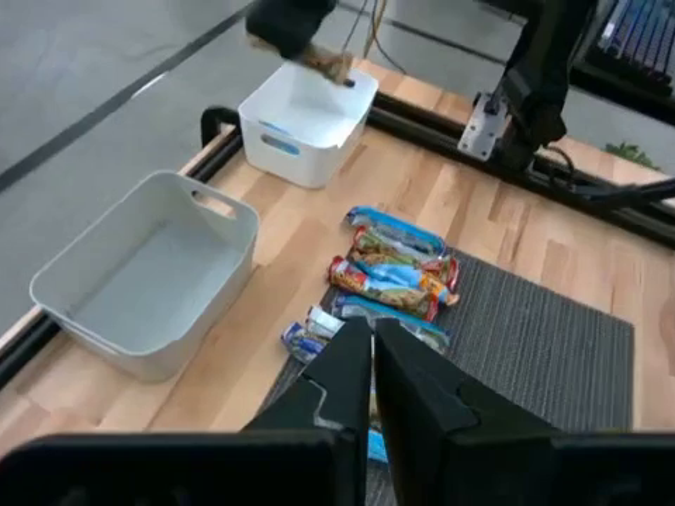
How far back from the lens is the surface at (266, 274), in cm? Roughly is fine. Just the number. 53
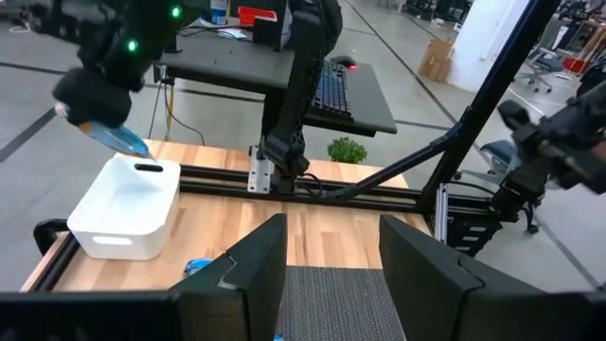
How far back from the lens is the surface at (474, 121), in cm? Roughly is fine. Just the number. 62
